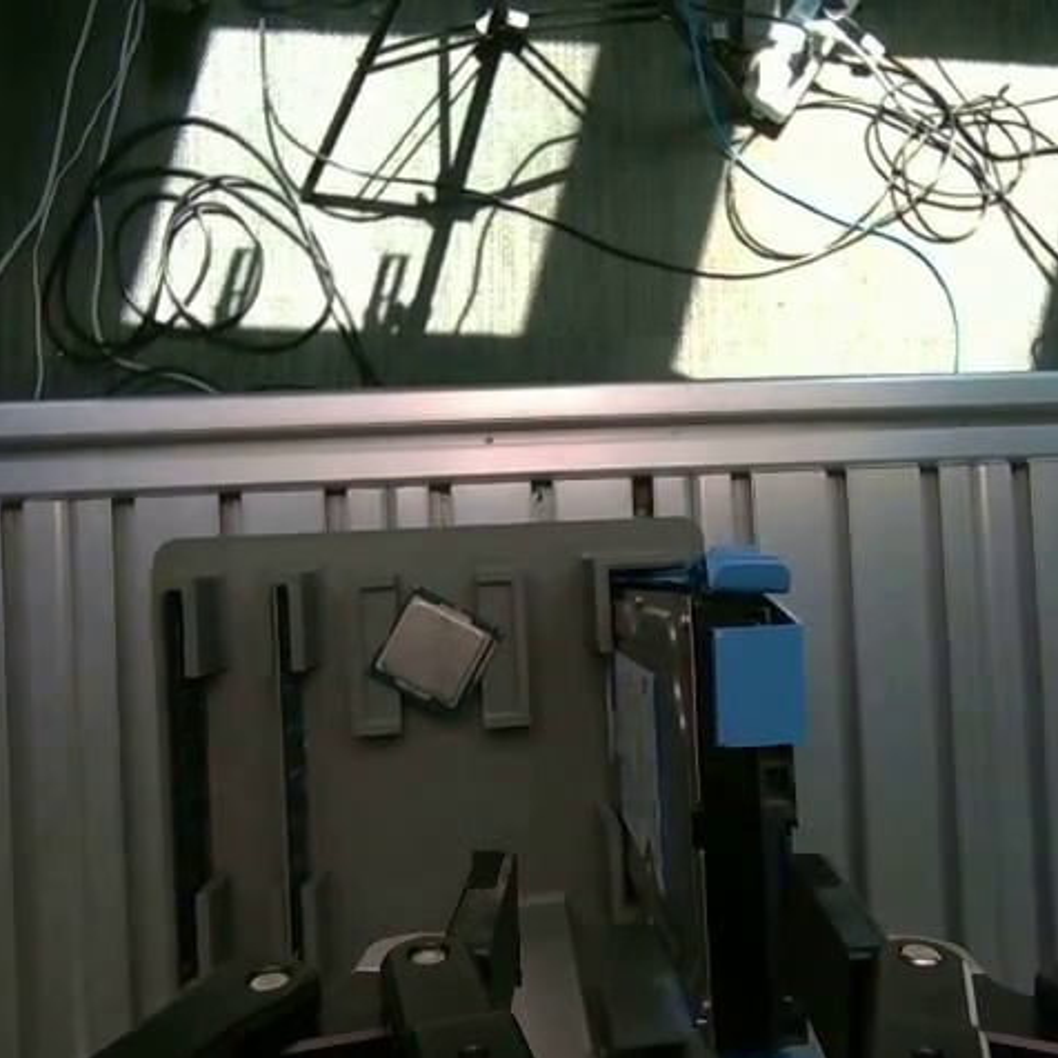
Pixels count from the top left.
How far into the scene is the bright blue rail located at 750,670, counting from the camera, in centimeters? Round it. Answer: About 19 centimeters from the camera.
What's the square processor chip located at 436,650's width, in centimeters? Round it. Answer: I'd put it at 4 centimeters.
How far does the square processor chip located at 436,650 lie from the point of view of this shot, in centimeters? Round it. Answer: Somewhere near 32 centimeters.
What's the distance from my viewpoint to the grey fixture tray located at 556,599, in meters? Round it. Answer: It's roughly 0.34 meters from the lens.
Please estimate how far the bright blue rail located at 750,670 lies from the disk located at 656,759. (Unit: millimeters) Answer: ~58 millimeters
